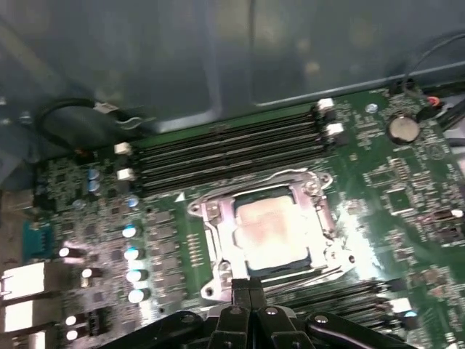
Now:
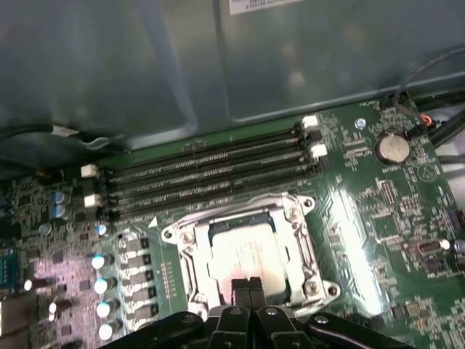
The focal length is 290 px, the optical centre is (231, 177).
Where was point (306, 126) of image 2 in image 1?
[322, 108]
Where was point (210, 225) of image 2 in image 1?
[234, 198]
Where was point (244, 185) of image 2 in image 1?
[265, 163]
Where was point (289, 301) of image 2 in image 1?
[310, 268]
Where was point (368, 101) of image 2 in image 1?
[378, 89]
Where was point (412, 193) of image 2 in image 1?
[423, 170]
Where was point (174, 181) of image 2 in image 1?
[200, 159]
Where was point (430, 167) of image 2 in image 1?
[439, 146]
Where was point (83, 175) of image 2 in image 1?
[117, 152]
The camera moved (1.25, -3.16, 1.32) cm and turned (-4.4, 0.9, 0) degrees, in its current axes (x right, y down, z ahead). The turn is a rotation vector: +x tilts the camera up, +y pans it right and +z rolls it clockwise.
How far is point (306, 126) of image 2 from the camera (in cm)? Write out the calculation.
Match in image 1: (322, 108)
Lens distortion: small
With the camera's turn undone = (322, 108) rotated by (4.4, -0.9, 0) degrees = (319, 84)
Disparity in y = 84 - 126 = -42 px
Pixels from centre = 84 - 177 = -93 px
Depth = (focal length * move down - pixels from centre * move ahead) / disparity = (290 * (-3.16) - (-93) * 1.32) / (-42) = (-916.4 - (-122.76)) / (-42) = -793.64 / (-42) = 18.9 cm
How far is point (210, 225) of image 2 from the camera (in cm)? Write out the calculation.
Match in image 1: (234, 198)
Lens distortion: small
With the camera's turn undone = (234, 198) rotated by (4.4, -0.9, 0) degrees = (229, 176)
Disparity in y = 176 - 225 = -49 px
Pixels from centre = 176 - 177 = -1 px
Depth = (focal length * move down - pixels from centre * move ahead) / disparity = (290 * (-3.16) - (-1) * 1.32) / (-49) = (-916.4 - (-1.32)) / (-49) = -915.08 / (-49) = 18.7 cm
